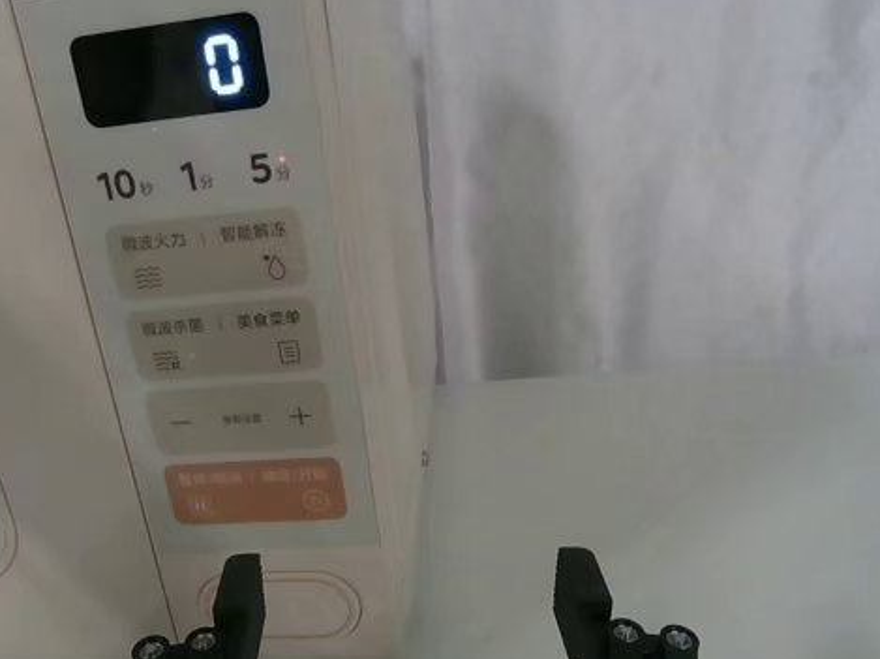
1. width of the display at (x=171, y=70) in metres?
0.024
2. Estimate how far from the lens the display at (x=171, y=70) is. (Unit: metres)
0.194
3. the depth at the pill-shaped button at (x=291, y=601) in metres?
0.252
